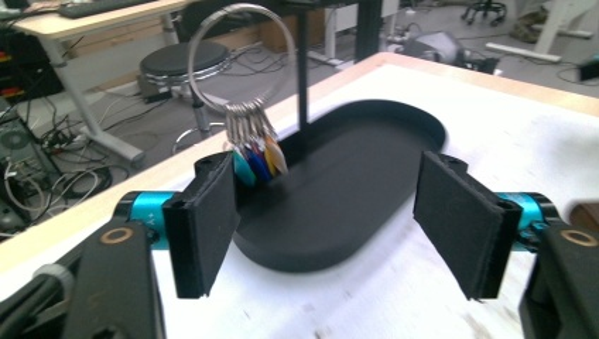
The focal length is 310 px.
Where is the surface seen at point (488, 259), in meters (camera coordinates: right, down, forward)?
(0.044, 0.021, 0.072)

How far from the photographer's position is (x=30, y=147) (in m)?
1.248

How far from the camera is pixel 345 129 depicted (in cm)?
43.3

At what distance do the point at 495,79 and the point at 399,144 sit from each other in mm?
325

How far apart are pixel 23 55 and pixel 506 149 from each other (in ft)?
8.441

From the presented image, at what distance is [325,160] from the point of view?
38.3cm

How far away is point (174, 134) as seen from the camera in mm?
1628

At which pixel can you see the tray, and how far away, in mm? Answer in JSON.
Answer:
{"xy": [353, 184], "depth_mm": 347}

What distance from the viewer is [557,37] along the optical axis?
8.052ft

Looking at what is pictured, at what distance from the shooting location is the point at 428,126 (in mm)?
399

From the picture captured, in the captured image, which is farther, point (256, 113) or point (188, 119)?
point (188, 119)

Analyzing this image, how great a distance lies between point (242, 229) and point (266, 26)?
8.426 feet

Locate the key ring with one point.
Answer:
[239, 57]

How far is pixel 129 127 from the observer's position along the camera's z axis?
5.598 feet

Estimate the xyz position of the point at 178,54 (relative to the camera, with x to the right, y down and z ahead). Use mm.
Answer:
(-430, -409, 1084)

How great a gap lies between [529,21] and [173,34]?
2.696m

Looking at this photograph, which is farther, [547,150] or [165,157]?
[165,157]

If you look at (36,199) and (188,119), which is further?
(188,119)

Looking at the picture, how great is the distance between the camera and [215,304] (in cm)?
24.7
